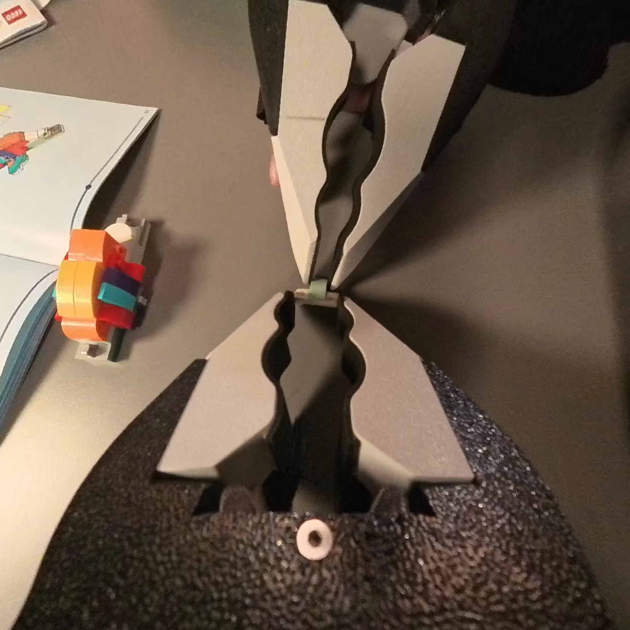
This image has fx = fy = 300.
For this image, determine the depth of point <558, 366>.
143 mm
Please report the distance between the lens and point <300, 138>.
124 mm
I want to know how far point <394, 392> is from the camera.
83 mm
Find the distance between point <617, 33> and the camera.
207 mm
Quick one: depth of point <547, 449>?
130 mm
